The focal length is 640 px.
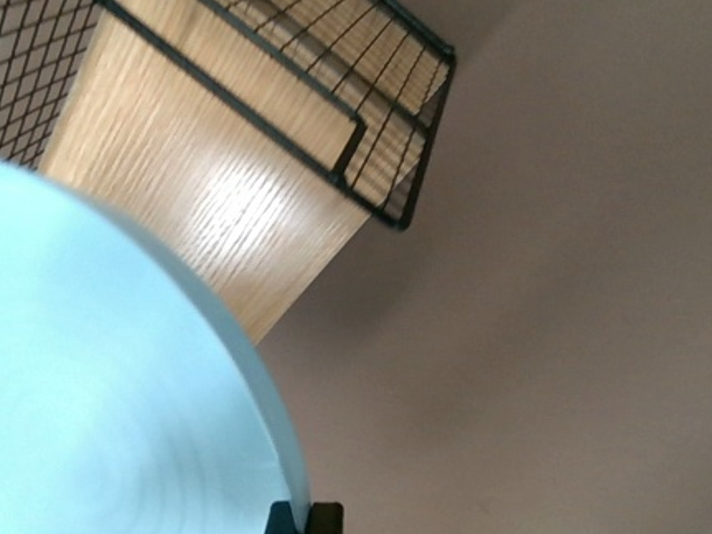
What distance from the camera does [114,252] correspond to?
0.495 feet

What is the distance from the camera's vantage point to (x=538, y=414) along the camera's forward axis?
0.555 m

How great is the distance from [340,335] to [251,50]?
12.35 inches

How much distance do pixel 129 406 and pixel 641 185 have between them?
38.3 cm

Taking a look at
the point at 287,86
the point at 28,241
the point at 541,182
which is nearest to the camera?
the point at 28,241

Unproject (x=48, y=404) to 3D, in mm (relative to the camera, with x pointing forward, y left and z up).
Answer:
(182, 90, -40)

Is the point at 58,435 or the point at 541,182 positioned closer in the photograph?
the point at 58,435

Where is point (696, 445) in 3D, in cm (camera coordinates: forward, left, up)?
(54.2, -29.4, -15.4)

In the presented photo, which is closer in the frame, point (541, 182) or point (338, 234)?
point (338, 234)

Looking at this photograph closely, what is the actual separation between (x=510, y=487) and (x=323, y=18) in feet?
1.546

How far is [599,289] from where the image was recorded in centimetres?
48.6

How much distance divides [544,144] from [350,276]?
0.182m

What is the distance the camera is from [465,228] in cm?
48.1

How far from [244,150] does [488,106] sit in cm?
19.3

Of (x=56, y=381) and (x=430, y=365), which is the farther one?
(x=430, y=365)

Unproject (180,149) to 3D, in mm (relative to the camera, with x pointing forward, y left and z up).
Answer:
(319, 87, 58)

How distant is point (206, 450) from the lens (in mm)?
165

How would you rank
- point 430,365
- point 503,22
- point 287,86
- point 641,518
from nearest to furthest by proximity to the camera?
point 287,86 < point 503,22 < point 430,365 < point 641,518

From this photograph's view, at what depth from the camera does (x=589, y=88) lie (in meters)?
0.414

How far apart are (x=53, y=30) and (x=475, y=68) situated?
0.288 m

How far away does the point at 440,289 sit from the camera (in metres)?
0.512

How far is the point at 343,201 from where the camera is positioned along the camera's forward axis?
317 millimetres

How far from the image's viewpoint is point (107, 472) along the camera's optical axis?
181 millimetres
